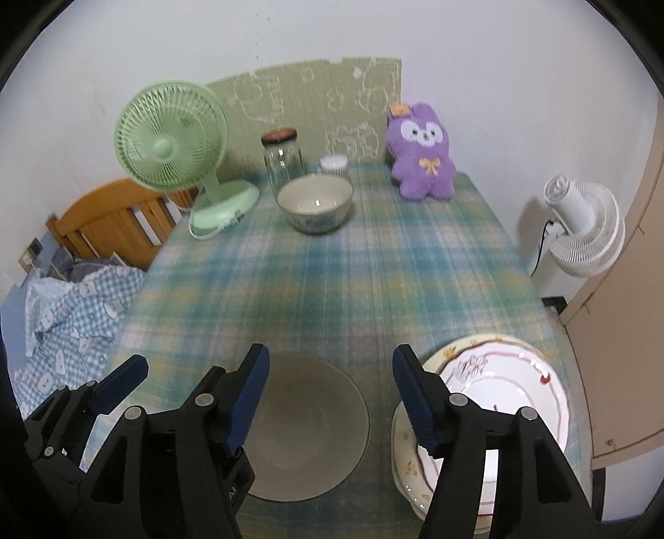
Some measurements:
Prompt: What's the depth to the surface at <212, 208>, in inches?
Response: ~19.5 in.

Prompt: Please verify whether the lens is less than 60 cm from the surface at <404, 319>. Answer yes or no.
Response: Yes.

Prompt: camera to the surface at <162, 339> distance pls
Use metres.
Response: ~0.322 m.

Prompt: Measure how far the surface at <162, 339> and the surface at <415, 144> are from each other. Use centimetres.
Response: ~55.7 cm.

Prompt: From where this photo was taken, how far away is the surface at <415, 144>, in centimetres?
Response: ~42.2 cm.

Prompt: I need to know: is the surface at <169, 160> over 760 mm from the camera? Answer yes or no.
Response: No.

